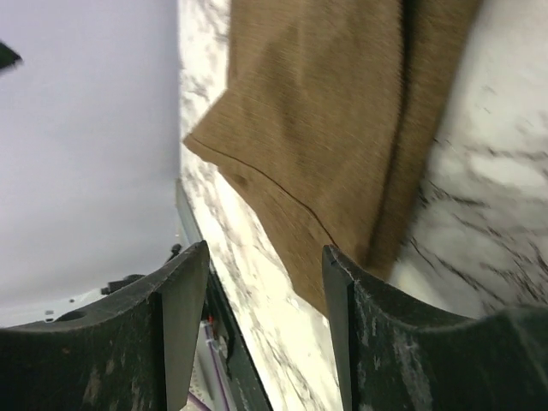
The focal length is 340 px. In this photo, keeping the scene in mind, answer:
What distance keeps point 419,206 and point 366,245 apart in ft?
0.095

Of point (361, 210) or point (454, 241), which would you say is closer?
point (454, 241)

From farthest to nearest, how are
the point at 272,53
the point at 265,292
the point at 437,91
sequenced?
1. the point at 265,292
2. the point at 272,53
3. the point at 437,91

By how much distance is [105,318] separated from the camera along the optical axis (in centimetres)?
7.0

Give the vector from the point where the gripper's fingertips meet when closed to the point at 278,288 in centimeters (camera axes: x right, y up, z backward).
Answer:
(0.7, -4.9, -13.7)

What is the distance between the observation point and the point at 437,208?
130mm

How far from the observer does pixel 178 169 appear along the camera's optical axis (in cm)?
70.0

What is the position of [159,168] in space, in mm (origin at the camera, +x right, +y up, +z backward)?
(-238, 81, -682)

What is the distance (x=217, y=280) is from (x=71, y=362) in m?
0.458

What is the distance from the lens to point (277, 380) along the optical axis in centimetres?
31.5

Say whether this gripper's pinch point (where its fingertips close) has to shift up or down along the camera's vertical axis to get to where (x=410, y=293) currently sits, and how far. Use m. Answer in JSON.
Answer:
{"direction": "down", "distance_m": 0.018}

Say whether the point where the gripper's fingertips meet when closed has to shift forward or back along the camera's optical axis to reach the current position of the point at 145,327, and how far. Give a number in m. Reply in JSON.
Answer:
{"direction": "back", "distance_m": 0.068}

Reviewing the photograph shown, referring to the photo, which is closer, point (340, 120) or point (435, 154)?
point (435, 154)

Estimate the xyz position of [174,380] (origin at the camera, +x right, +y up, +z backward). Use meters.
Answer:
(-0.031, -0.053, -0.101)

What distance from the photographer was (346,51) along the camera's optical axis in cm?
14.8

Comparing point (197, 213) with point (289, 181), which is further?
point (197, 213)

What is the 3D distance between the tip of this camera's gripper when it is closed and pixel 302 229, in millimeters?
61

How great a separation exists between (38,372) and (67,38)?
0.603 metres

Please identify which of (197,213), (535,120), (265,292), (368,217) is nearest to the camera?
(535,120)

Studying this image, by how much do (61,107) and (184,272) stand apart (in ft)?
1.904

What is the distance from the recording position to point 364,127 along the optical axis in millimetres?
148

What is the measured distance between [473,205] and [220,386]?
552mm

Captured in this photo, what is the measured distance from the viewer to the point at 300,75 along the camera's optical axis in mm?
181

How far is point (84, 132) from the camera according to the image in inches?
23.14

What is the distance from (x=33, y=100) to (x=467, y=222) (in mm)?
642

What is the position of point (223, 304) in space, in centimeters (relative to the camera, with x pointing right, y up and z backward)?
(-7.6, -13.7, -47.5)

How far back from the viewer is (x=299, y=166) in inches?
7.76
